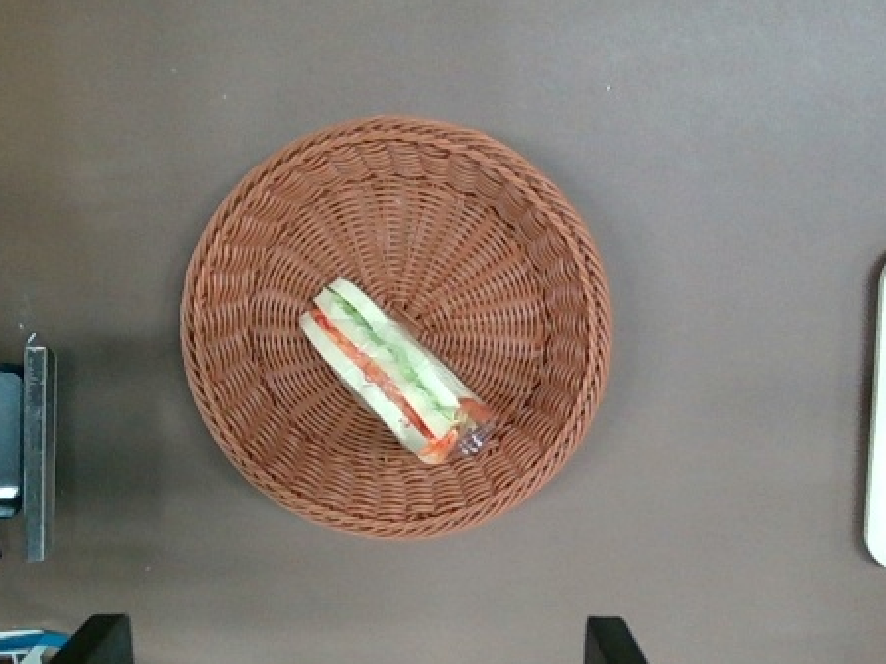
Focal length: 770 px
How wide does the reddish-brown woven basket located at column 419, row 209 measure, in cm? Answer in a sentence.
For the reddish-brown woven basket located at column 419, row 209, the width is 28.9 cm.
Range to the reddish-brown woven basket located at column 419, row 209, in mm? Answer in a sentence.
The camera is separated from the reddish-brown woven basket located at column 419, row 209 by 540 mm.
